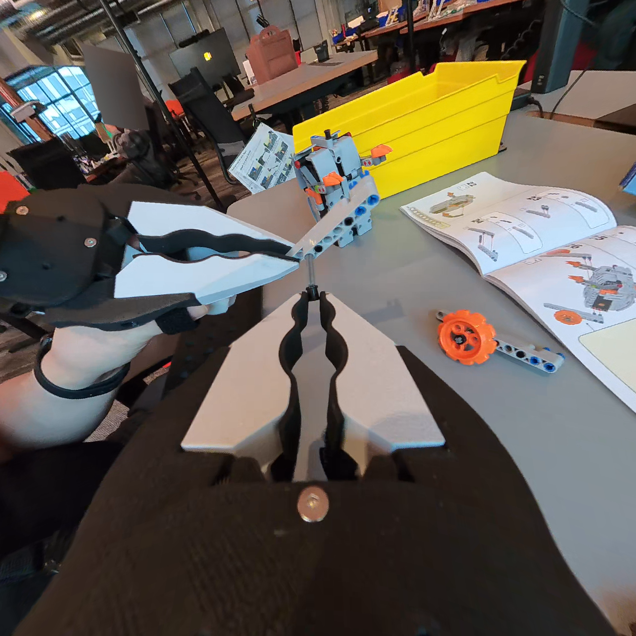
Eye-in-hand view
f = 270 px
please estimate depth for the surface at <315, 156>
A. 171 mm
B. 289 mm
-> B
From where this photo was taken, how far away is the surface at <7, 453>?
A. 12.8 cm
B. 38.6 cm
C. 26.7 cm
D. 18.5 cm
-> C
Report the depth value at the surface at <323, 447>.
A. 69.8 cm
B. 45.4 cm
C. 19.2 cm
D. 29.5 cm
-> C
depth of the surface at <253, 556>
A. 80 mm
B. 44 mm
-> B
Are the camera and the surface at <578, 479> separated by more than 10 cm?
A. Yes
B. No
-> A
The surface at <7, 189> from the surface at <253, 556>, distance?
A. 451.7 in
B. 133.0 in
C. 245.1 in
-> B
